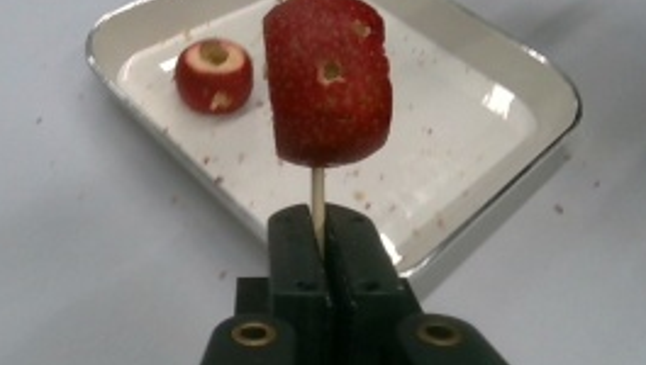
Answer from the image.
the camera and the spot at x=213, y=191 less than 30 centimeters apart? Answer: yes
am i right that the spot at x=135, y=27 is further from camera than the spot at x=81, y=234 Answer: yes
Is the gap between the camera and the spot at x=427, y=8 smaller than 20 centimeters? Answer: no
Depth of the spot at x=37, y=181 from the viewer? Answer: 16.7 centimeters, roughly.
How far is the spot at x=179, y=108 from me, looking through this camera? Answer: It's about 19.7 centimeters away.
Measure how far the spot at x=179, y=108 and the spot at x=427, y=8 are from each other. Answer: I'd say 12.6 centimeters.
What's the z-distance of the spot at x=432, y=147 from the camera? Answer: The spot at x=432, y=147 sits about 20.9 centimeters away.
how far is the spot at x=37, y=181 from the spot at x=213, y=191 in real life Answer: 6.2 centimeters or so.
